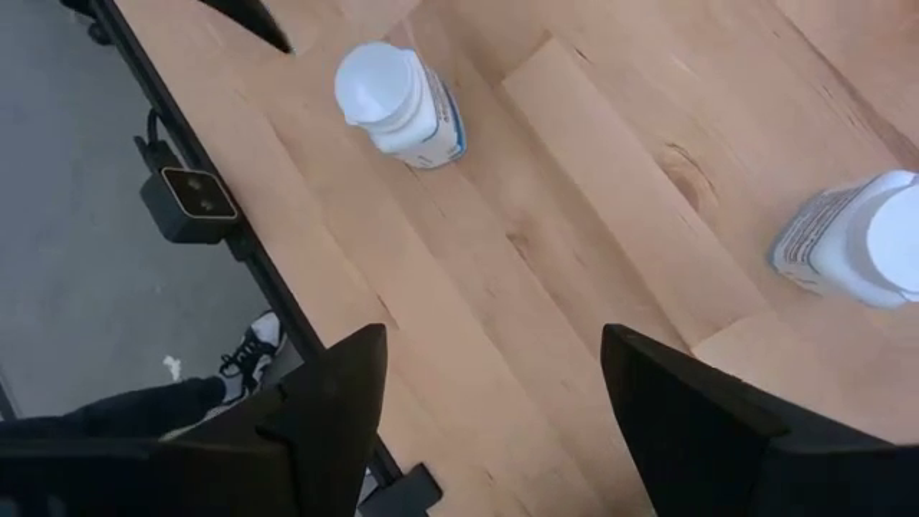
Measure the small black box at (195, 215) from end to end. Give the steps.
True span ≈ 5.7 cm
Edge pixels: (168, 167), (211, 243)
Span in the image = √((211 − 168)² + (243 − 167)²) = 87 px
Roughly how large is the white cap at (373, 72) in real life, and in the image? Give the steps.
True span ≈ 3.7 cm
Edge pixels: (373, 42), (373, 122)
Span in the image = 122 − 42 = 80 px
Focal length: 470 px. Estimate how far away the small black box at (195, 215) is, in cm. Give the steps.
Distance = focal length × true span / span in the image = 470 × 5.7 / 87 = 30.8 cm
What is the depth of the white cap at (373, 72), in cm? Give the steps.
Distance = focal length × true span / span in the image = 470 × 3.7 / 80 = 21.7 cm
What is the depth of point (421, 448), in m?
0.307
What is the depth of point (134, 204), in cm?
148.7
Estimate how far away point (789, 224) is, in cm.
23.8
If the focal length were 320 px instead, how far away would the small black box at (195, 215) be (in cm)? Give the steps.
Distance = focal length × true span / span in the image = 320 × 5.7 / 87 = 21.0 cm
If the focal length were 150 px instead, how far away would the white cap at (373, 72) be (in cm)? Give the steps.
Distance = focal length × true span / span in the image = 150 × 3.7 / 80 = 6.9 cm
